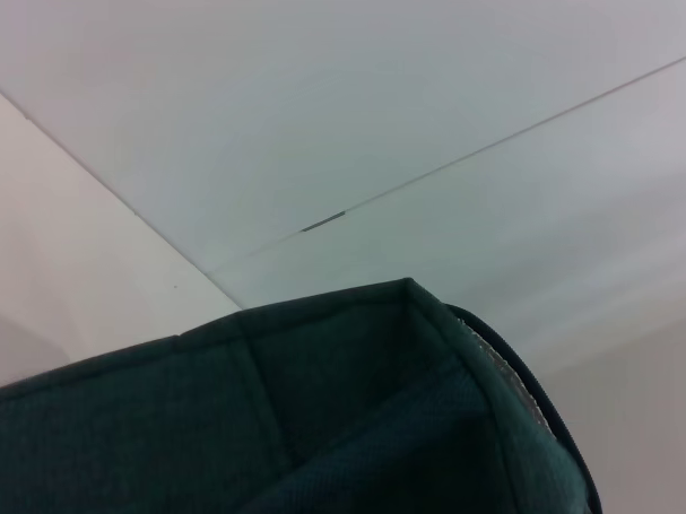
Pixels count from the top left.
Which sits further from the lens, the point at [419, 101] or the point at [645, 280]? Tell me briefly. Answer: The point at [645, 280], I'd say.
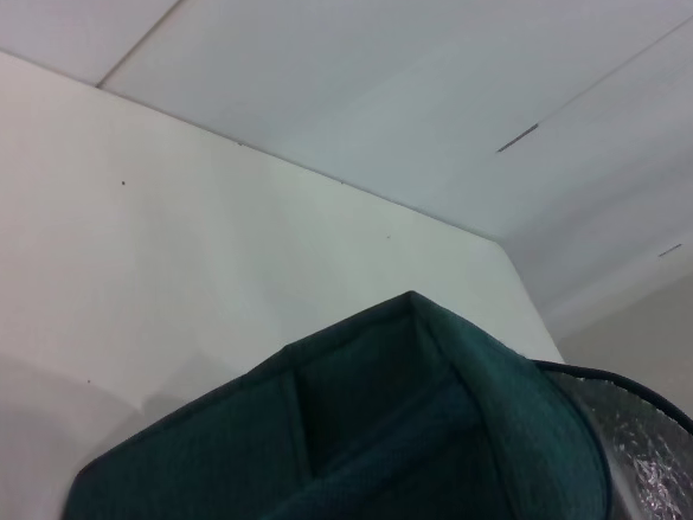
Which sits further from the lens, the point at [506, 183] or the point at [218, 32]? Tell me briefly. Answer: The point at [506, 183], I'd say.
